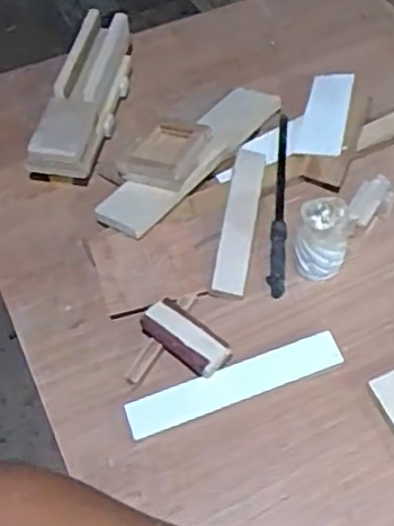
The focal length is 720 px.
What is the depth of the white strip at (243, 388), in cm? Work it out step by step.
Endpoints: (128, 424), (337, 345)
Physical size ≈ 26.0 cm
Apparent size = √((337 − 128)² + (424 − 345)²) = 223 px
Depth = focal length × physical size / apparent size = 720 × 26.0 / 223 = 83.9 cm
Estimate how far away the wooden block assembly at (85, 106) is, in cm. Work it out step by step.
Endpoints: (122, 12), (50, 177)
Physical size ≈ 26.6 cm
Apparent size = √((122 − 50)² + (177 − 12)²) = 180 px
Depth = focal length × physical size / apparent size = 720 × 26.6 / 180 = 106.4 cm
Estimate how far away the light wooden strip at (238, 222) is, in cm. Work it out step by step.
Endpoints: (251, 152), (226, 296)
Physical size ≈ 19.4 cm
Apparent size = √((251 − 226)² + (296 − 152)²) = 146 px
Depth = focal length × physical size / apparent size = 720 × 19.4 / 146 = 95.7 cm
